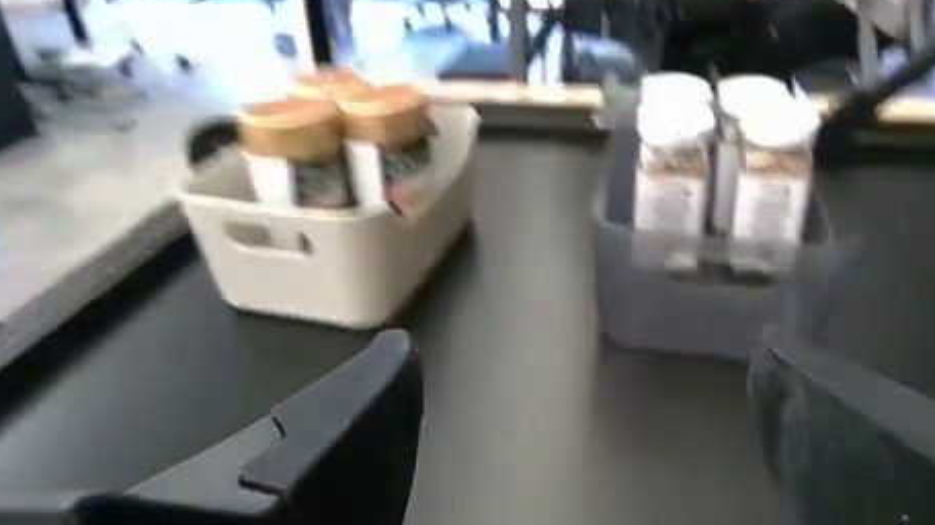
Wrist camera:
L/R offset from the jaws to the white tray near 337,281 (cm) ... left by 12
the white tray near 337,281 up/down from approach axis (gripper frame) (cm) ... down by 10
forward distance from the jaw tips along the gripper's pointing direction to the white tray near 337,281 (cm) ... 26
